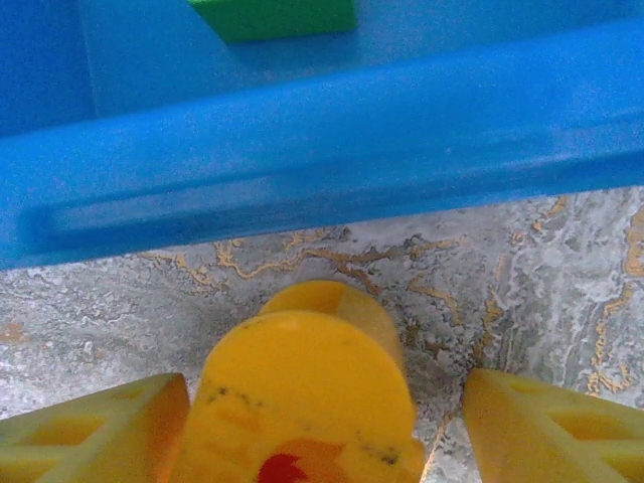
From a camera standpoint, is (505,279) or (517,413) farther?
(505,279)

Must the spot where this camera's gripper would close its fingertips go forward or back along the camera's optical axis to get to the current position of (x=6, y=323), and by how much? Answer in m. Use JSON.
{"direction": "forward", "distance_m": 0.017}

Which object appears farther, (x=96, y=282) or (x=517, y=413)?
(x=96, y=282)

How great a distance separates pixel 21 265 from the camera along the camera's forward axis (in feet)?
0.157

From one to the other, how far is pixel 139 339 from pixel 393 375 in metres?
0.073

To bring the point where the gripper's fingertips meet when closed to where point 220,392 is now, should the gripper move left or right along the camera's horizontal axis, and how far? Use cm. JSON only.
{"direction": "left", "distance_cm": 1.9}

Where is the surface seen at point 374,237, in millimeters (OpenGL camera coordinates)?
(12, 1, -95)

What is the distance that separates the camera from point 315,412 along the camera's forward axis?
2.66 inches

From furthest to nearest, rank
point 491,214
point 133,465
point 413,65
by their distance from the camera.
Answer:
point 491,214
point 133,465
point 413,65

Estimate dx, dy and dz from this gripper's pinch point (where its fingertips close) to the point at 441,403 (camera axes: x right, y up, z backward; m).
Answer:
(0.028, -0.004, -0.002)

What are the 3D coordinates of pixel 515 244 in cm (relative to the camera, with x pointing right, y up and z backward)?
(4.5, 0.0, -9.1)

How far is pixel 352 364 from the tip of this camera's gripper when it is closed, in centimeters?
3.0

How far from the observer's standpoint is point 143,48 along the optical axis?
0.096 m

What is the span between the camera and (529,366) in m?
0.092

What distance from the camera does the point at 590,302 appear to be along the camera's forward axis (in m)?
0.089

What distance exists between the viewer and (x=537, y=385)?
8.0 centimetres

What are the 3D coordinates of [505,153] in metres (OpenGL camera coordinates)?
(0.019, 0.009, -0.040)

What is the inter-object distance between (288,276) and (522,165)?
67 millimetres

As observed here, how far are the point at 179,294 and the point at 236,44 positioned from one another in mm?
64

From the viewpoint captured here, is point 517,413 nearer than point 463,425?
Yes

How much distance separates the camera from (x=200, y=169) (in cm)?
4.2

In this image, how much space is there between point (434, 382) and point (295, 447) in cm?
4.2

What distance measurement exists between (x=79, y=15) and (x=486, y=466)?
142 mm

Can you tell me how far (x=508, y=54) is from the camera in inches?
1.45

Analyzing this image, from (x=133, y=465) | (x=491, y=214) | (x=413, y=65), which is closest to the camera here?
(x=413, y=65)

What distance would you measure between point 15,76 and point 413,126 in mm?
83

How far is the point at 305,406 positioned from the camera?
68 millimetres
